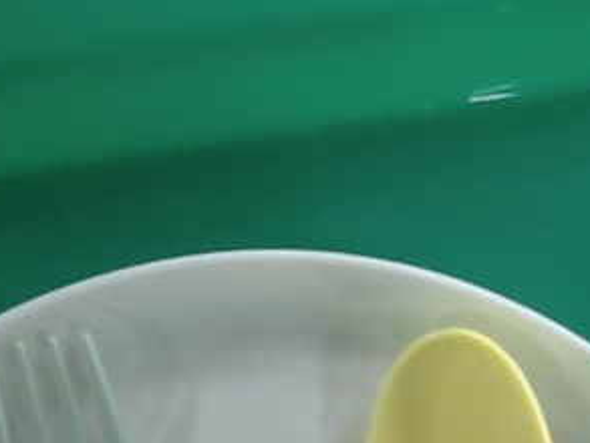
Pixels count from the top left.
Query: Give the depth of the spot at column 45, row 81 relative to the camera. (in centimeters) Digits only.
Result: 15.6
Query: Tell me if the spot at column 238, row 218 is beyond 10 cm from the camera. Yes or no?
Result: Yes.
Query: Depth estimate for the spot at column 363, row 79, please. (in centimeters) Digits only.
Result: 16.7
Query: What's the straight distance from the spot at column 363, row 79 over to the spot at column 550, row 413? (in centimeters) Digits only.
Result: 6.8
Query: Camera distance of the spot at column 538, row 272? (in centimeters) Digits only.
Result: 17.4
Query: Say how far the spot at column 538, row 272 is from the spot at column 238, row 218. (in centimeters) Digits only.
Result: 5.8
